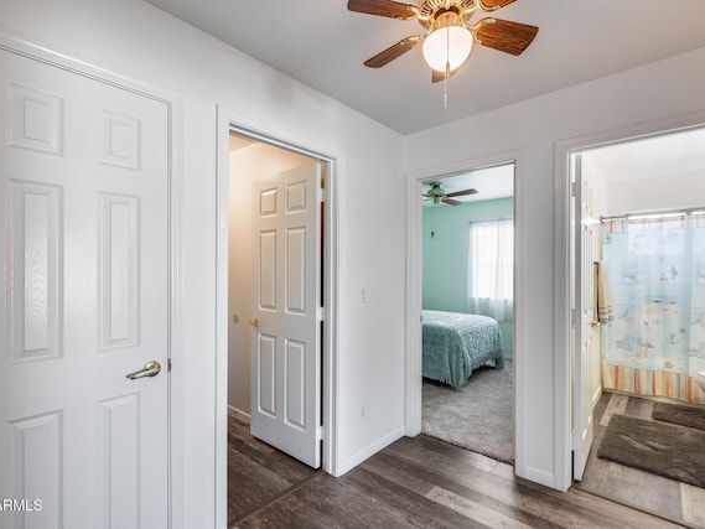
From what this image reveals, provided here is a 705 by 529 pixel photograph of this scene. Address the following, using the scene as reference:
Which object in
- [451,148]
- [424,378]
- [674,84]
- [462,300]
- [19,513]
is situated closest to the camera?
[19,513]

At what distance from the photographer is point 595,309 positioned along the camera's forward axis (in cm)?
306

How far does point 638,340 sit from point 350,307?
344 cm

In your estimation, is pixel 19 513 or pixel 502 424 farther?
pixel 502 424

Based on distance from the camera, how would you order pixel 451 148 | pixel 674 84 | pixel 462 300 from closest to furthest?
pixel 674 84
pixel 451 148
pixel 462 300

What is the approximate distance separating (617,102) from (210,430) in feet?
9.22

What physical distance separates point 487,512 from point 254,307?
6.75 feet

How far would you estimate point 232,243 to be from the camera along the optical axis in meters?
3.45

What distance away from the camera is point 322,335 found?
8.08 feet

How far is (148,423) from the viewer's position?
1511 mm

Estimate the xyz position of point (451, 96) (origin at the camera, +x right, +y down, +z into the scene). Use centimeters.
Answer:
(63, -108, 230)

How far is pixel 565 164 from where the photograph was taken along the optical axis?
224 centimetres

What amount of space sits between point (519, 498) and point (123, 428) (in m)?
2.19

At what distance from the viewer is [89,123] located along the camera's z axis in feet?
4.47

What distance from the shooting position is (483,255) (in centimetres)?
590

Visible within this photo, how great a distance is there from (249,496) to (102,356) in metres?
1.34

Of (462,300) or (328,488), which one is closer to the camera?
(328,488)

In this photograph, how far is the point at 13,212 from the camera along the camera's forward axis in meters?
1.21

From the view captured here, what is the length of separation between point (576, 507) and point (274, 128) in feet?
9.12

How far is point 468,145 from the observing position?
2.64m

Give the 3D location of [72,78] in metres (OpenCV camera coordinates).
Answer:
(-1.03, -0.69, 1.32)

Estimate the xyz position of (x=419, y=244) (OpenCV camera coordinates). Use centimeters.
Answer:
(56, -17, 302)

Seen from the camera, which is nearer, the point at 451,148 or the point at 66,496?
the point at 66,496
